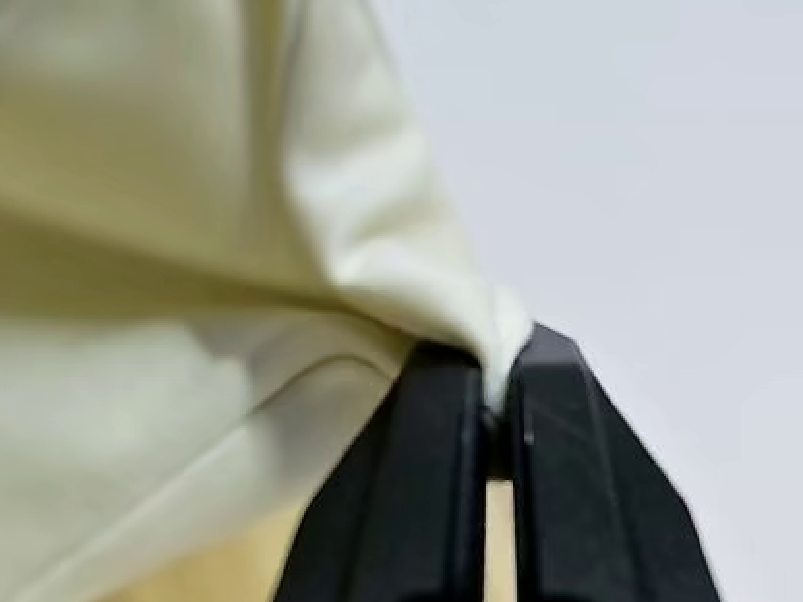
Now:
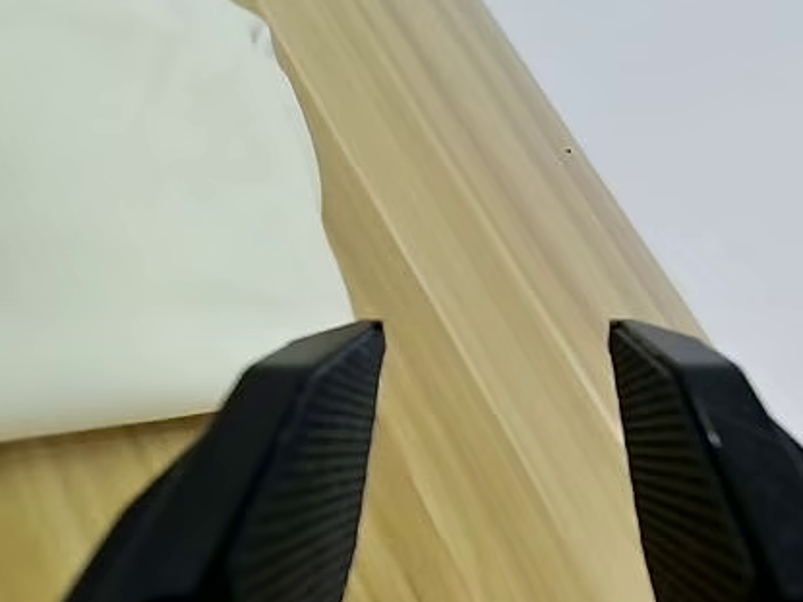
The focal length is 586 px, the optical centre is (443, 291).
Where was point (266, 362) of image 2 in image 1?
on the gripper
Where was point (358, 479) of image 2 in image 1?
on the gripper
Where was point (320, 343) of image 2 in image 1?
on the gripper
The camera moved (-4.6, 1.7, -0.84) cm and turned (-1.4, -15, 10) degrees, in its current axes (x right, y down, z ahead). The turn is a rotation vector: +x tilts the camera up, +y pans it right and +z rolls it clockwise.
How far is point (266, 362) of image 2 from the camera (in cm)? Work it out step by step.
Match in image 1: it moves with the camera, so can't triangulate
Depth by eye ≈ 7.5 cm
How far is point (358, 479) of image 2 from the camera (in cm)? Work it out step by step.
Match in image 1: it moves with the camera, so can't triangulate
Depth by eye ≈ 8.7 cm
